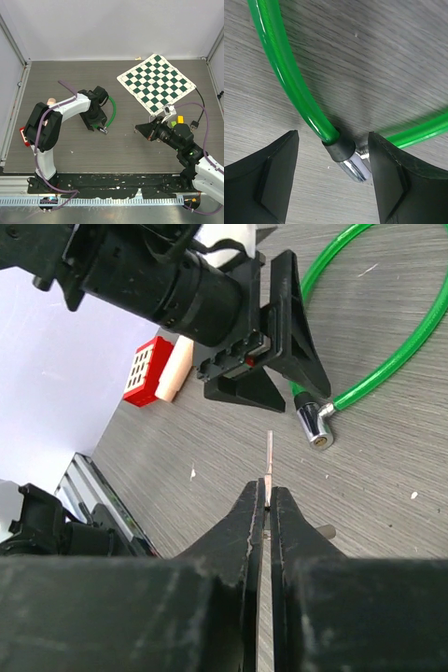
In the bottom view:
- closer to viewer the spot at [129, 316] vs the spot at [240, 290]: The spot at [240, 290]
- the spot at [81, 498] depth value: 71.6 cm
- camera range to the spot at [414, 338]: 30.3 cm
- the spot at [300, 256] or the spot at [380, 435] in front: The spot at [380, 435]
